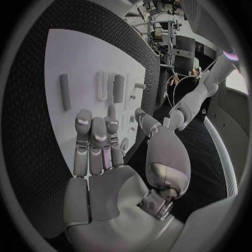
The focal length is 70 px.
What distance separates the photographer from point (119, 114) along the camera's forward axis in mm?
254

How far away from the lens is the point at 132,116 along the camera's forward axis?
30.9cm

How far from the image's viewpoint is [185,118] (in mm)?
283

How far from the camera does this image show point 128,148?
417 millimetres

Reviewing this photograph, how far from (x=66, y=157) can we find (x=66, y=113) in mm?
86

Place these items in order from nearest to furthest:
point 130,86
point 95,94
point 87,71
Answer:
point 87,71, point 95,94, point 130,86

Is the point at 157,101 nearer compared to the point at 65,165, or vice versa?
the point at 65,165

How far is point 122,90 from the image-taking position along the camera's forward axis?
0.592ft

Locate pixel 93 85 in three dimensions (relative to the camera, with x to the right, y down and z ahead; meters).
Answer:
(-0.072, -0.074, 0.143)

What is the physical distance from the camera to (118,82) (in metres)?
0.167

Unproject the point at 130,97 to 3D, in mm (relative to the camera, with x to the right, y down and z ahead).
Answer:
(24, -90, 269)

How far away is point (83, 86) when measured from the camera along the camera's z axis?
12.5 cm

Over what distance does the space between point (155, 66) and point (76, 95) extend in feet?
1.870

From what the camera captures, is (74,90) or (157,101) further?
(157,101)

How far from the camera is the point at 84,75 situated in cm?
11.9

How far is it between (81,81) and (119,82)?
0.302 ft
